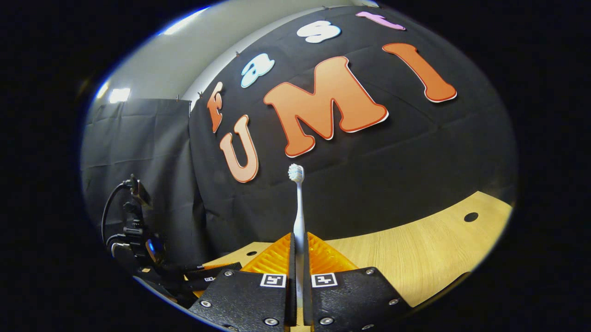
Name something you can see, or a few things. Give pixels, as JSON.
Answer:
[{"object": "white toothbrush", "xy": [299, 207]}]

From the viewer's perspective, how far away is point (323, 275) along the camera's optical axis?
0.222 ft

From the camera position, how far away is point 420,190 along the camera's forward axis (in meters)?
0.35

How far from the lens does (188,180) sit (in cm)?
87.3

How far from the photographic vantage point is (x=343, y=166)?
1.535 feet

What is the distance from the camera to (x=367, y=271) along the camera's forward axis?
0.07 m

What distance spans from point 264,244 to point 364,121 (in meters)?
0.78

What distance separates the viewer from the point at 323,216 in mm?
543

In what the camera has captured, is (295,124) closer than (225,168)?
Yes

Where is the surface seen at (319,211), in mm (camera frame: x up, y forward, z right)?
(-133, 548, 98)

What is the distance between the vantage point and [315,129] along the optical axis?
1.587 feet

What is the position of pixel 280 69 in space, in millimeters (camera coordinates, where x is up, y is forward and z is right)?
(549, 497, -56)

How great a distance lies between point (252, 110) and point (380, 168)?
602 millimetres

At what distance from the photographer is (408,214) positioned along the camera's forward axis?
0.38 metres

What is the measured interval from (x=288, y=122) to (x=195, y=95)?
121.2 centimetres

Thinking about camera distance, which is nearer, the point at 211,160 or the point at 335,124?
the point at 335,124

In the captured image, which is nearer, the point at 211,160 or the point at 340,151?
the point at 340,151

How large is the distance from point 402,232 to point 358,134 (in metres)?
0.38
